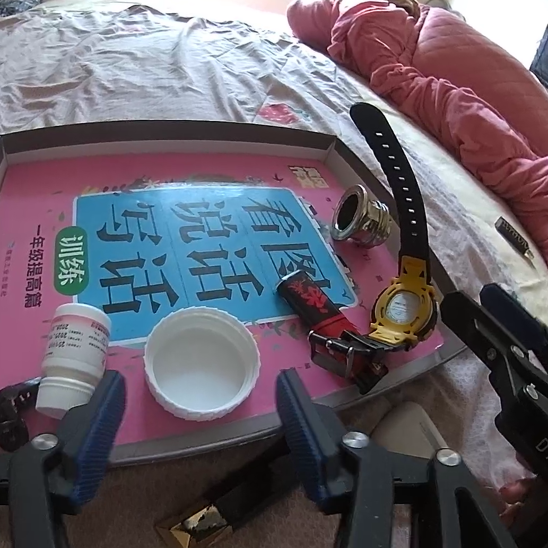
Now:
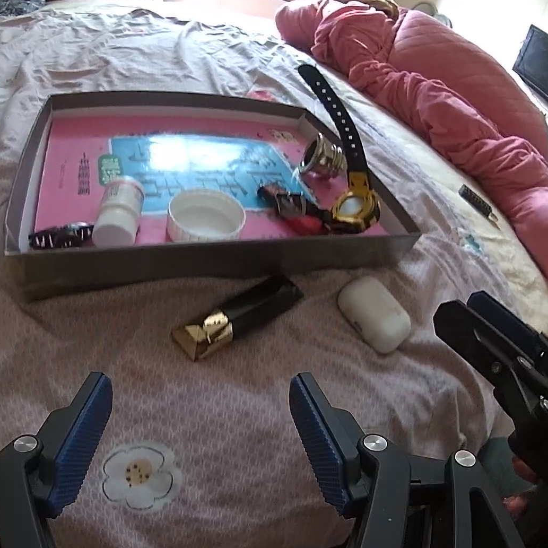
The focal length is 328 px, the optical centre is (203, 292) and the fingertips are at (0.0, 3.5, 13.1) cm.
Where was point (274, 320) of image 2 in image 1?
[288, 494]
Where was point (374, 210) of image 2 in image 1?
[431, 319]
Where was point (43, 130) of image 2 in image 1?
out of view
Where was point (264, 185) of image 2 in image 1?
[286, 275]
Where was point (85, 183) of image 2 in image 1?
[36, 286]
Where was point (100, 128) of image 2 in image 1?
[65, 179]
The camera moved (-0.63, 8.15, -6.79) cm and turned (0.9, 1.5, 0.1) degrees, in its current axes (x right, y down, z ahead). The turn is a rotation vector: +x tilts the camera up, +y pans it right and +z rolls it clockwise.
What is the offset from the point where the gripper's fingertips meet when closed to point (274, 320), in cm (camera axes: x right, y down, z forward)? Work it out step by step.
Match in image 1: (288, 494)
Lens distortion: too large to triangulate
Depth by eye ≈ 19.6 cm
Right of the camera = (x - centre x) · depth / focal length = (274 - 203) · 19.6 / 328 = 4.2 cm
Down from the camera = (y - centre y) · depth / focal length = (320 - 292) · 19.6 / 328 = 1.7 cm
From the fingertips = (right, down, depth) - fingertips = (4.2, 1.7, 19.6) - (0.0, 3.5, 13.1) = (4.2, -1.8, 6.5) cm
Would closing now pinch that exact spot? no
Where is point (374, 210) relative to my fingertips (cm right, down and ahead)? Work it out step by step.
Match in image 1: (431, 319)
Lens distortion: too large to triangulate
Depth by eye ≈ 22.7 cm
Right of the camera ≈ 13.4 cm
Down from the camera ≈ -6.4 cm
From the fingertips = (right, down, depth) - fingertips = (13.4, -6.4, 22.7) - (0.0, 3.5, 13.1) = (13.4, -9.9, 9.6) cm
Would closing now pinch that exact spot? no
